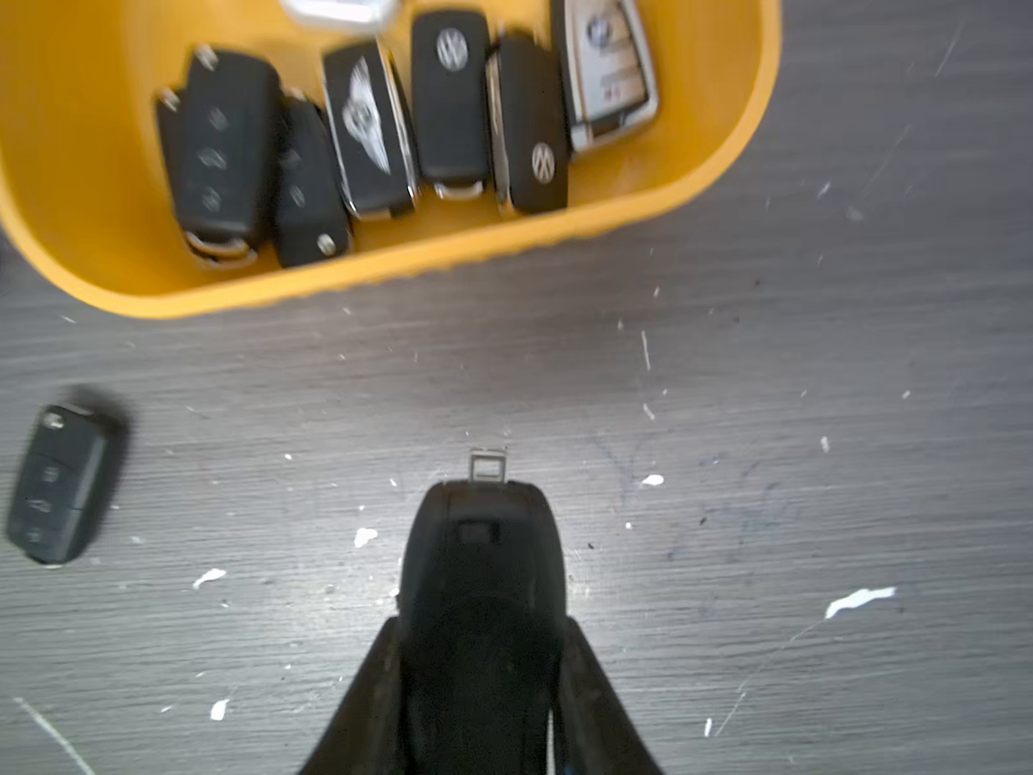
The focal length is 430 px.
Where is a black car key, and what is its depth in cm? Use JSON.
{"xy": [449, 33], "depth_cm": 17.2}
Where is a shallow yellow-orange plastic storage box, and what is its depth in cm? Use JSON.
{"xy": [62, 68], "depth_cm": 15.5}
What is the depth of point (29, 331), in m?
0.203
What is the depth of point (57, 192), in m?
0.145
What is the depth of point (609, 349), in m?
0.198
